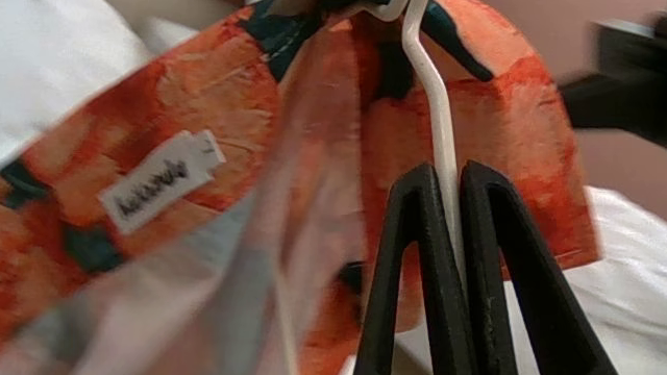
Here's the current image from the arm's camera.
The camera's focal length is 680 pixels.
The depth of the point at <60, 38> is 41.9 inches.
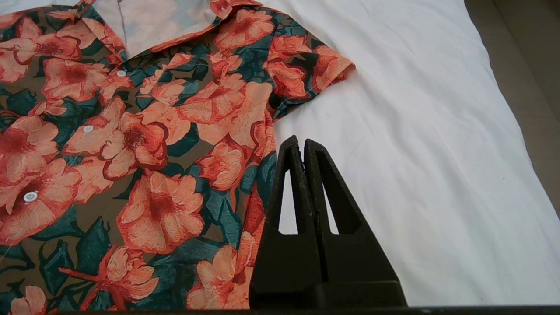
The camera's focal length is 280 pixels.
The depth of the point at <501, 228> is 11.5 inches.
